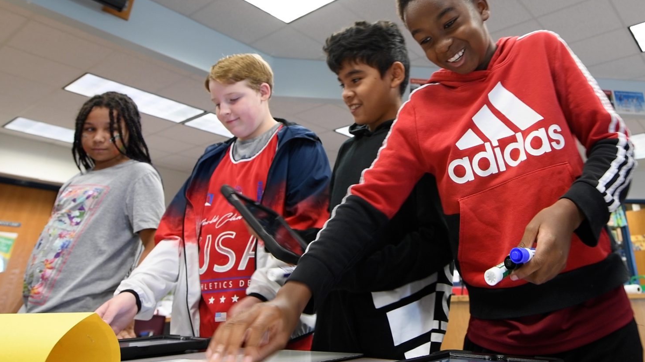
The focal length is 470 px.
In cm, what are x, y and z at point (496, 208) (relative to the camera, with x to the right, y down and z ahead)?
(26, 4, 72)

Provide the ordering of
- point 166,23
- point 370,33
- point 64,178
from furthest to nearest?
point 64,178 → point 166,23 → point 370,33

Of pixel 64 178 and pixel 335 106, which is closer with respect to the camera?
pixel 335 106

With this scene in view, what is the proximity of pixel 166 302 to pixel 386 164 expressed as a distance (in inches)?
121

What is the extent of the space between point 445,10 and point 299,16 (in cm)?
257

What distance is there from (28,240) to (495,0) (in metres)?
5.88

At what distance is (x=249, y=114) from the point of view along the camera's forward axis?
1.21m

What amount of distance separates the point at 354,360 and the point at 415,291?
214 millimetres

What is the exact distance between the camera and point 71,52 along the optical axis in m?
3.58

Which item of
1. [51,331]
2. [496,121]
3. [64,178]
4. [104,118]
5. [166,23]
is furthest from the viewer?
[64,178]

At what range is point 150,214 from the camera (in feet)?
4.19

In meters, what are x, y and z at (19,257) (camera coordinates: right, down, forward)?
(-3.77, 0.95, 5.61)

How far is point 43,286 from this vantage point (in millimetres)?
1177

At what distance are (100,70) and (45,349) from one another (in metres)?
4.06

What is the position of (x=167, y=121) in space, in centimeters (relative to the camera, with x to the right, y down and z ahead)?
(-172, -66, 504)

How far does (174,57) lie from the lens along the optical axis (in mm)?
3260

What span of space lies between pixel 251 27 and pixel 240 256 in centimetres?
276

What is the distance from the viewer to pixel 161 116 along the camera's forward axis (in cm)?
491

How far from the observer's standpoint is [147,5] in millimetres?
3162

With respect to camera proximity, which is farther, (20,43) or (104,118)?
(20,43)

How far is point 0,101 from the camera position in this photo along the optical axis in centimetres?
458

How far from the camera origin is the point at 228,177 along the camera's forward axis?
1181 millimetres

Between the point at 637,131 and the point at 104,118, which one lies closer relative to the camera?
the point at 104,118
